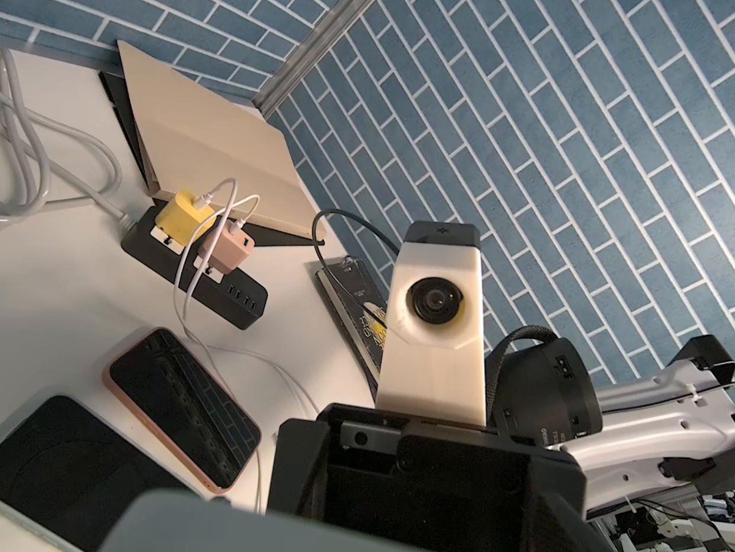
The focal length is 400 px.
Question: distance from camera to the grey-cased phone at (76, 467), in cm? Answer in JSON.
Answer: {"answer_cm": 29.0}

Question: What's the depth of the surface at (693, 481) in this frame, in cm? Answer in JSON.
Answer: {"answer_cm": 33.2}

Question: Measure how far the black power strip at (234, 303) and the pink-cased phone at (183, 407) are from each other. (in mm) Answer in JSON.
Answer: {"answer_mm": 118}

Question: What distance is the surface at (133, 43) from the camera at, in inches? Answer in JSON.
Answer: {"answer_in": 21.7}

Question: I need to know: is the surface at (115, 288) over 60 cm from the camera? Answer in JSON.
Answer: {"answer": false}

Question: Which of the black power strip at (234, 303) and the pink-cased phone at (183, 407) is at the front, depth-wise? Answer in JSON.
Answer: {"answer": "pink-cased phone"}

